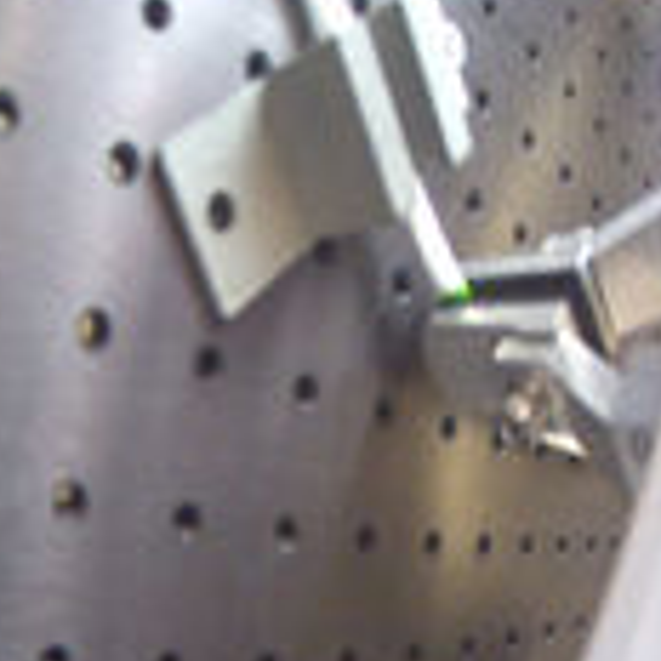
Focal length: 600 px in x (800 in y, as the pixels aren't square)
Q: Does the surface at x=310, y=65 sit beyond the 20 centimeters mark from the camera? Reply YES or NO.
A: NO.
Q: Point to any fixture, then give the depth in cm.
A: x=282, y=145, 12.7 centimeters
